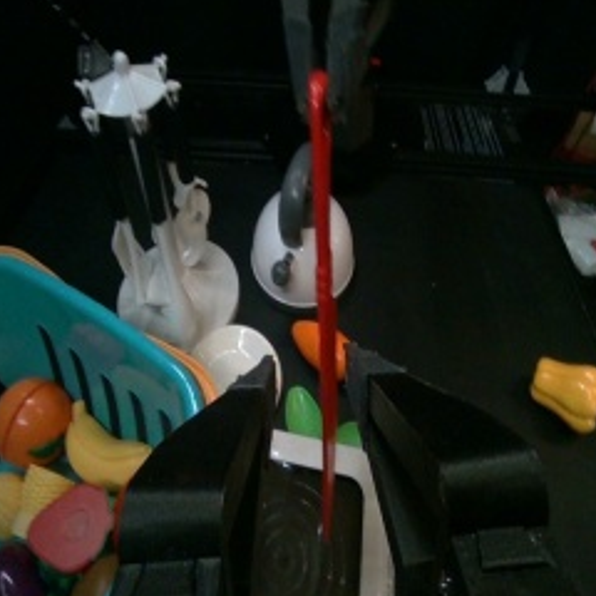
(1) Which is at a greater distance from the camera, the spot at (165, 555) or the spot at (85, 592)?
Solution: spot at (85, 592)
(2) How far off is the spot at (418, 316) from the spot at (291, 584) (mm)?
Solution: 271
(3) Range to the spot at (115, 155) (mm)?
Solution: 321
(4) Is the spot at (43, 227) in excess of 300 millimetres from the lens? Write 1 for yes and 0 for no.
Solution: 1
